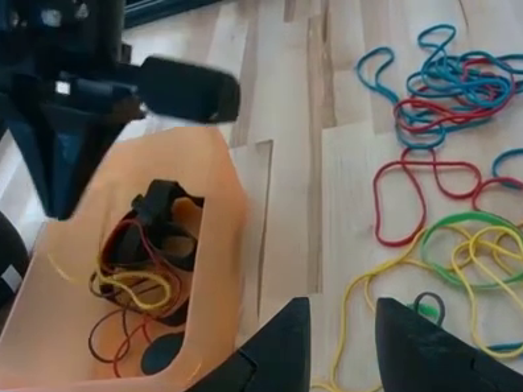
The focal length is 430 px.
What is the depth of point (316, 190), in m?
0.33
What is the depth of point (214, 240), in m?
0.27
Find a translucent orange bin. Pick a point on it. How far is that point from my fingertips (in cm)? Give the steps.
Where the fingertips would meet: pixel (344, 316), depth ≈ 11.0 cm
Translucent orange bin: pixel (44, 367), depth ≈ 26.9 cm
Ahead = object depth - fingertip depth = 26.9 - 11.0 = 15.9 cm
Right of the fingertips ≈ -17.5 cm
Down from the fingertips ≈ 6.1 cm
Straight-line distance = √(ahead² + right² + down²) = √(15.9² + (-17.5)² + 6.1²) = 24.4 cm
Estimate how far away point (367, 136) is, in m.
0.35
